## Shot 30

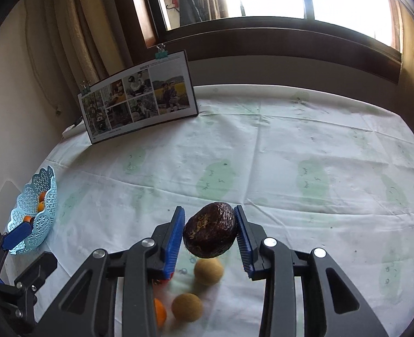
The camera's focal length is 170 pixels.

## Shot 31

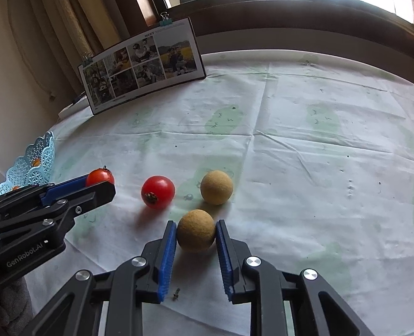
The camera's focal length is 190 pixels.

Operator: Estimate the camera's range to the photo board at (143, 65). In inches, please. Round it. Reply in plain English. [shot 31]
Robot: About 14 inches from the camera.
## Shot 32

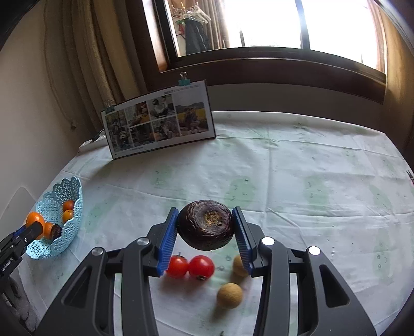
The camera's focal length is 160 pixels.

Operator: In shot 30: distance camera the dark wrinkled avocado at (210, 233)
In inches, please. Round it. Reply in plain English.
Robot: Around 4 inches.
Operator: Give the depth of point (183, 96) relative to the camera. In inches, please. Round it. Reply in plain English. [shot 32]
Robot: It's 13 inches away.
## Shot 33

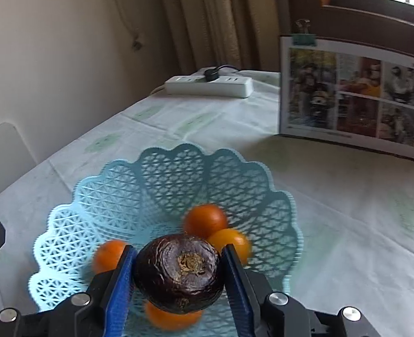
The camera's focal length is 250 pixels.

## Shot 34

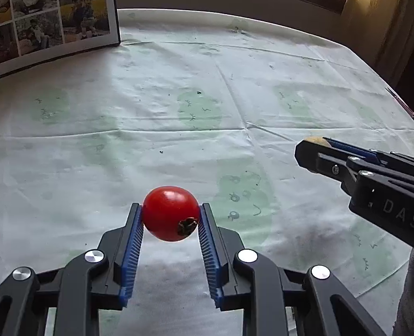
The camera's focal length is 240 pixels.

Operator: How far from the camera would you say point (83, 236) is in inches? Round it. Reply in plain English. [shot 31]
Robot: About 6 inches from the camera.
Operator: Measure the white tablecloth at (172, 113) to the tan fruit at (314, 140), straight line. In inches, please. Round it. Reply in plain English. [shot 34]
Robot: 5 inches
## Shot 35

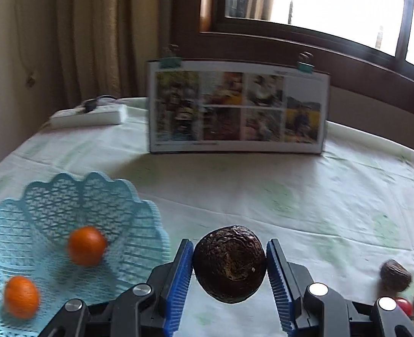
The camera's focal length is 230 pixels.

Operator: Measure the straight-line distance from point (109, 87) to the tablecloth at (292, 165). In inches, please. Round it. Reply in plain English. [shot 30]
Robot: Looks like 16 inches.
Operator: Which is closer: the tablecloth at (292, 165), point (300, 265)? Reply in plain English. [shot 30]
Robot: Point (300, 265) is closer to the camera.
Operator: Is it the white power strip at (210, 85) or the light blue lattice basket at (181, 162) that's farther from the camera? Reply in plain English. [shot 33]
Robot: Looks like the white power strip.
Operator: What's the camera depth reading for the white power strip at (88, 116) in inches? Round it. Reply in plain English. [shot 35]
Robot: The camera is 17 inches from the white power strip at (88, 116).
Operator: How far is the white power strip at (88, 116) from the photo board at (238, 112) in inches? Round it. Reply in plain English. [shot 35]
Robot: That's roughly 12 inches.
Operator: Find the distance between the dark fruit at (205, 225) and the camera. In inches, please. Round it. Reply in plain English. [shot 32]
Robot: The camera is 4 inches from the dark fruit at (205, 225).
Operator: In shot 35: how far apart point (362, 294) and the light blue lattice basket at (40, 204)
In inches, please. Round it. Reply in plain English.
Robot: I get 14 inches.
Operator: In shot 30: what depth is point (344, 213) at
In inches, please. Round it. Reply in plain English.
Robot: Close to 5 inches.
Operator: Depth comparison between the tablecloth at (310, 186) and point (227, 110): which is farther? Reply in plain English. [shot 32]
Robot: The more distant is point (227, 110).
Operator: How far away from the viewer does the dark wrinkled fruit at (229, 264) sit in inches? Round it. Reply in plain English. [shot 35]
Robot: Roughly 4 inches from the viewpoint.
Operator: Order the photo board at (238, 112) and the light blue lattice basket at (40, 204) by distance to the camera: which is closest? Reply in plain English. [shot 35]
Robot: The light blue lattice basket is in front.
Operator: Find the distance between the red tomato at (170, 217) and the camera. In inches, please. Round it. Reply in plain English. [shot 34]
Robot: Looks like 4 inches.
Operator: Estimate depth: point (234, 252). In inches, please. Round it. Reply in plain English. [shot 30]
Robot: Close to 6 inches.
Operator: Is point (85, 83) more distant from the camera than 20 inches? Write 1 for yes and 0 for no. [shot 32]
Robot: 1
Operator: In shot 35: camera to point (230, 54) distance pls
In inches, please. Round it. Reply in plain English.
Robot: Somewhere near 28 inches.
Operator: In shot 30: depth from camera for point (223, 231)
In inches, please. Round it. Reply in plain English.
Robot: Point (223, 231) sits about 4 inches away.
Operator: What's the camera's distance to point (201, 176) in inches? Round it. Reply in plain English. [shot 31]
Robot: Depth: 7 inches.
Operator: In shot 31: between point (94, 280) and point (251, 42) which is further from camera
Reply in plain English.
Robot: I think point (251, 42).
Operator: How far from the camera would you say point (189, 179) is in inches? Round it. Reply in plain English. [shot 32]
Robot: 11 inches from the camera.
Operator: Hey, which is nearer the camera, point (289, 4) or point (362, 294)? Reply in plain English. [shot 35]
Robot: Point (362, 294), it seems.
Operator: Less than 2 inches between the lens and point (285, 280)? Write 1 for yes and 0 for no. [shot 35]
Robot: 0
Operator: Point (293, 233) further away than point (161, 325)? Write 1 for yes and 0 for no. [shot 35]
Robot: 1
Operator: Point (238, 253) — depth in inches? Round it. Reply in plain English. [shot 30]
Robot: 6 inches.
